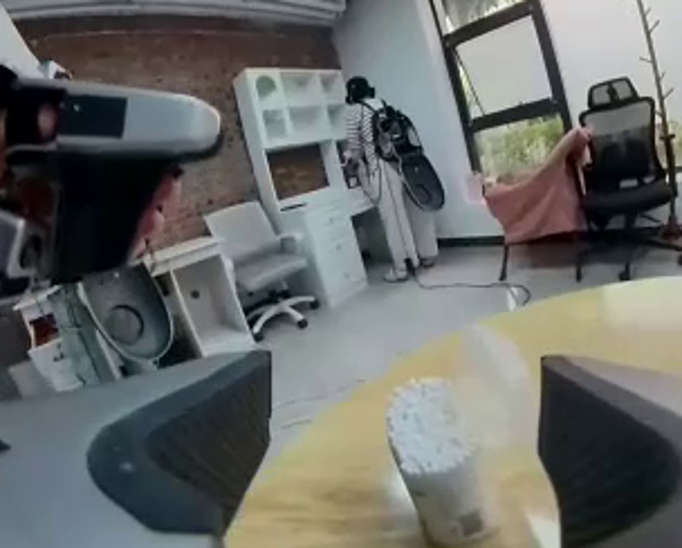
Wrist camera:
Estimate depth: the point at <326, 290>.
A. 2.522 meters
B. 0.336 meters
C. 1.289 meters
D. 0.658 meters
A. 2.522 meters
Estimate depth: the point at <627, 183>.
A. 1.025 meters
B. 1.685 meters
B. 1.685 meters
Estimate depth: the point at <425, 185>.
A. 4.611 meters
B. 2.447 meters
B. 2.447 meters
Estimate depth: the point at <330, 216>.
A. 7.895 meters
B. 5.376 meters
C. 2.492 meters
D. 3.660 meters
C. 2.492 meters
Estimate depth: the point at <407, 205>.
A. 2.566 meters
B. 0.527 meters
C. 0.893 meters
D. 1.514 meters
A. 2.566 meters
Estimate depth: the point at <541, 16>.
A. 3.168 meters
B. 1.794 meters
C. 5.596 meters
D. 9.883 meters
B. 1.794 meters
